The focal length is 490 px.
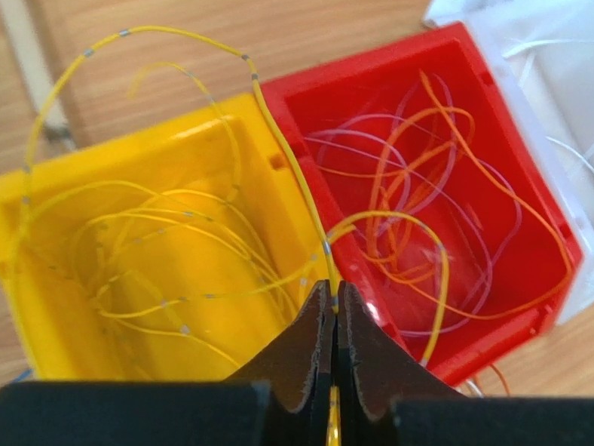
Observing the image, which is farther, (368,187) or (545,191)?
(368,187)

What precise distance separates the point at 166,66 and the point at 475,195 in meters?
0.198

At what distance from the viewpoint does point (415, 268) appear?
0.981 feet

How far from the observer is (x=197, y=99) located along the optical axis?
298 mm

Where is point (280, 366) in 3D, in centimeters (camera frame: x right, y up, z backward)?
(-0.3, -2.4, -8.3)

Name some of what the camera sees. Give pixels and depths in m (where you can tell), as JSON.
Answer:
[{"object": "red bin", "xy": [517, 186], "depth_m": 0.250}, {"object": "yellow cable", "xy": [196, 36]}]

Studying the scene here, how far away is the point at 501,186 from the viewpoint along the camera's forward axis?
0.839ft

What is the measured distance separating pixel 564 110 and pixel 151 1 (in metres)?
0.292

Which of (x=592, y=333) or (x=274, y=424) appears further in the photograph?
(x=592, y=333)

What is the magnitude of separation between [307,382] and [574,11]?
330mm

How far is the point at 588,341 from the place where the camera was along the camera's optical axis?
0.321 meters

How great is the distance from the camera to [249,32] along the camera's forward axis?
313 mm

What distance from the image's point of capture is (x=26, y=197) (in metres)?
0.195

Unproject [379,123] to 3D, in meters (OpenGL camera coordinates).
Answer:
(0.054, 0.064, -0.313)

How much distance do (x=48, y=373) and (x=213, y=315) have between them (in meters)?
0.102

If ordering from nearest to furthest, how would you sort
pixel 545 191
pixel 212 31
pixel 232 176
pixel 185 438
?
pixel 185 438, pixel 545 191, pixel 232 176, pixel 212 31

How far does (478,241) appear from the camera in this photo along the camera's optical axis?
0.296 meters

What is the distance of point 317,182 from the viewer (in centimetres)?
21.8
